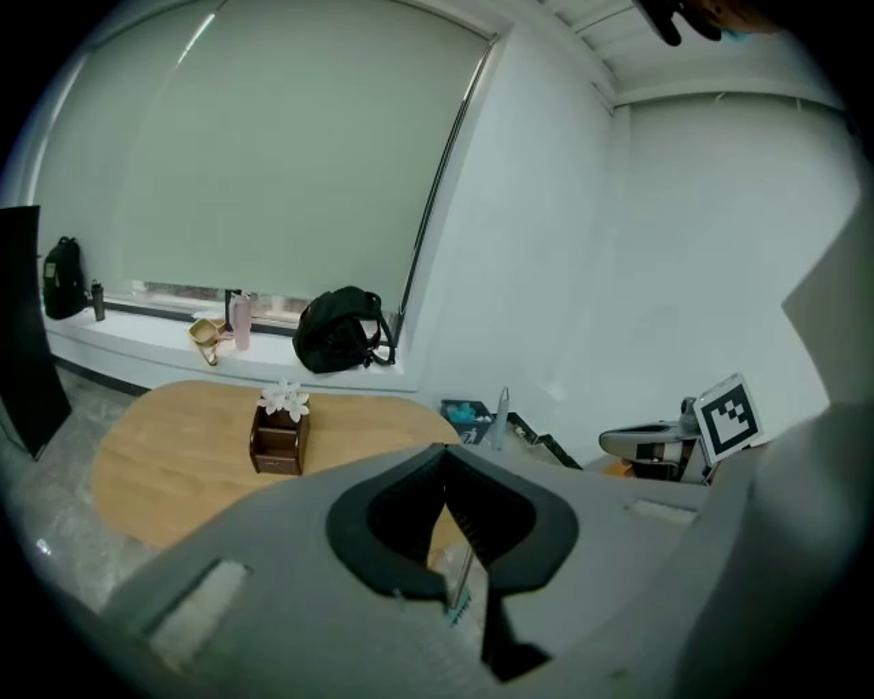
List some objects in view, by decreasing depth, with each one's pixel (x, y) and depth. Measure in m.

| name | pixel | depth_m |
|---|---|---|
| black backpack | [328, 337] | 0.757 |
| white flower | [286, 395] | 0.378 |
| brown wooden box | [277, 444] | 0.348 |

